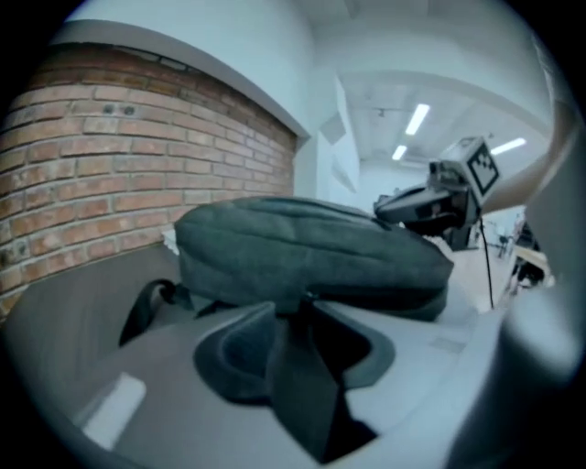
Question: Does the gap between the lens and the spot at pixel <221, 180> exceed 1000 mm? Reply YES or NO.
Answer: NO.

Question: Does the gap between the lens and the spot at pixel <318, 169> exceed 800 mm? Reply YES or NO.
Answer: YES.

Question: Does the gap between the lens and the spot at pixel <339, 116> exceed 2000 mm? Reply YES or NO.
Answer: NO.

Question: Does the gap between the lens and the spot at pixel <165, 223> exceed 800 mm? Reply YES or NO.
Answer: NO.

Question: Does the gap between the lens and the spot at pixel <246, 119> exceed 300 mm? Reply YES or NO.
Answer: YES.

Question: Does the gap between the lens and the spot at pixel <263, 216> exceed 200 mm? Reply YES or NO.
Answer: NO.

